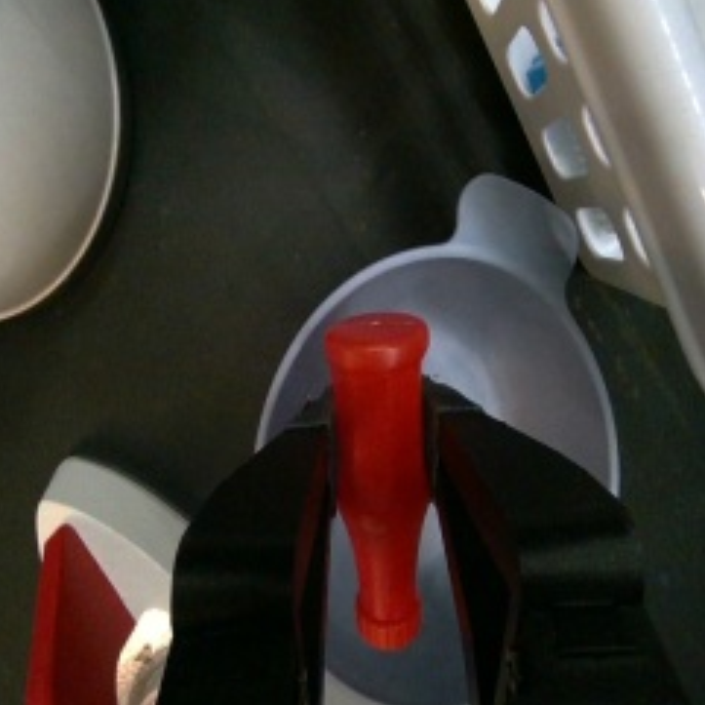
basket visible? yep
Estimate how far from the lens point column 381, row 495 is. ~11.3 centimeters
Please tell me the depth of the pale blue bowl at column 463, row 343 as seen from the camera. ~19.5 centimeters
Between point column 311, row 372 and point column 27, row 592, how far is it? ~15.6 centimeters
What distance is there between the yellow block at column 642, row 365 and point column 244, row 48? yellow block not visible
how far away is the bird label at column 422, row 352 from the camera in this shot not in the image
